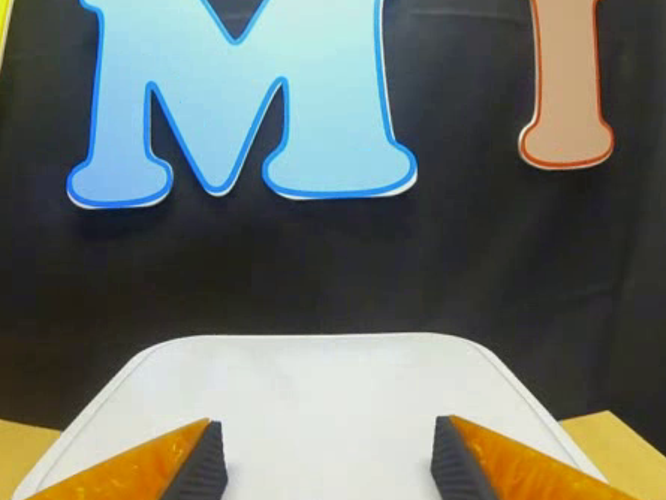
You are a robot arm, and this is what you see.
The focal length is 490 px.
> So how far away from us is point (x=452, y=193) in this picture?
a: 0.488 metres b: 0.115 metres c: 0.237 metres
a
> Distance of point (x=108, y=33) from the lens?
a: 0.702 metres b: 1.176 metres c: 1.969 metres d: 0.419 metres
d
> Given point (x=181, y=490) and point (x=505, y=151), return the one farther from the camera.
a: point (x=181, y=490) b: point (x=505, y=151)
b
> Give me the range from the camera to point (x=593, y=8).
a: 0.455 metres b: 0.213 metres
a
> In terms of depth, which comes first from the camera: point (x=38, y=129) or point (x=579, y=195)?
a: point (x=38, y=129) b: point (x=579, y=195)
a
